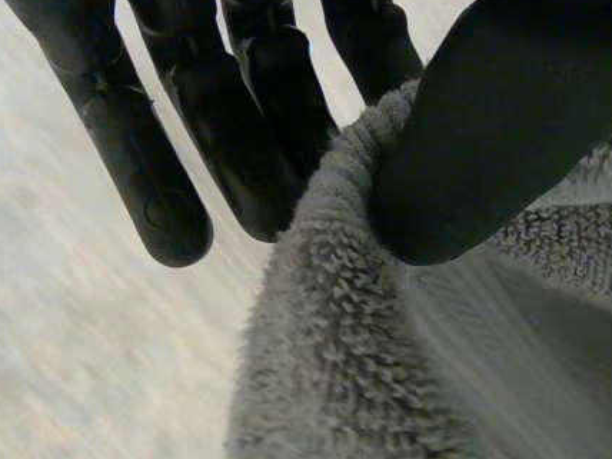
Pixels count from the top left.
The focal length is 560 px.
Estimate how far from the lens the spot at pixel (79,185) is. Answer: The spot at pixel (79,185) sits about 64cm away.
Is the camera closer to the spot at pixel (199,311) than to the spot at pixel (428,9)? Answer: Yes
Tell me the distance from the viewpoint to the spot at pixel (200,338). Answer: Maybe 66cm.
What's the range from the camera to the spot at pixel (65,279)? Answer: 62cm, roughly.
Let me know the depth of the spot at pixel (16,431). Answer: The spot at pixel (16,431) sits about 58cm away.
What distance is the spot at pixel (205,386) from the camera at? Answer: Estimated at 65cm.
